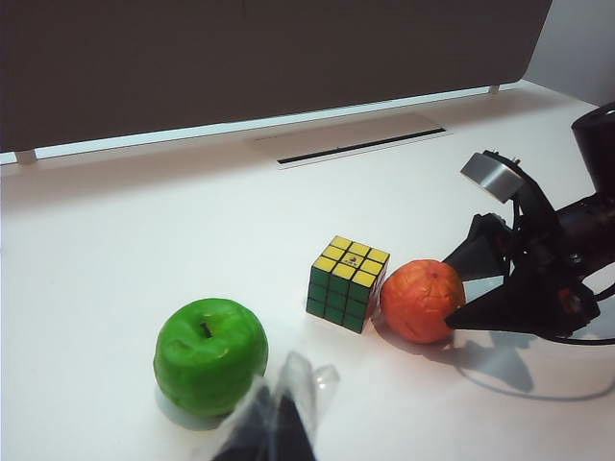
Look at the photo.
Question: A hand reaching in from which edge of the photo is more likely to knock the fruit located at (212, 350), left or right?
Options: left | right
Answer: left

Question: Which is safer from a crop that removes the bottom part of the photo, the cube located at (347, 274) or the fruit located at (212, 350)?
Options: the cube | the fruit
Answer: the cube

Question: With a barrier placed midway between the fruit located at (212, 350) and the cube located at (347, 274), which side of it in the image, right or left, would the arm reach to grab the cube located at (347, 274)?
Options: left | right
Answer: right

